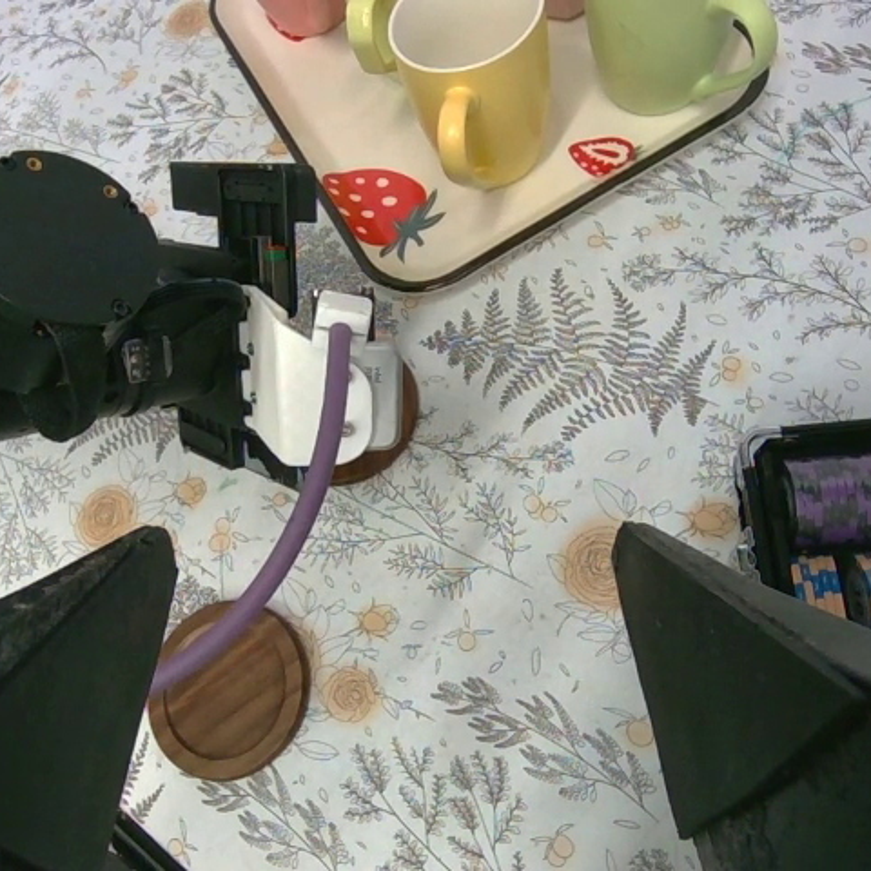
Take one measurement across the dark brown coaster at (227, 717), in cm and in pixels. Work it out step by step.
Physical span ≈ 8.7 cm
Edge pixels: (171, 761), (306, 657)
Span in the image = √((306 − 171)² + (761 − 657)²) = 170 px
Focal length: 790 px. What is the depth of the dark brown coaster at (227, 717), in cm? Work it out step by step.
Depth = focal length × physical span / span in the image = 790 × 8.7 / 170 = 40.4 cm
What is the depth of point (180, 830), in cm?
39.1
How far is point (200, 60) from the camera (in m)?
0.60
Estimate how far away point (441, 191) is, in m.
0.49
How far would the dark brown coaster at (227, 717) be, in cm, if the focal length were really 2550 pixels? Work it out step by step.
Depth = focal length × physical span / span in the image = 2550 × 8.7 / 170 = 130.5 cm
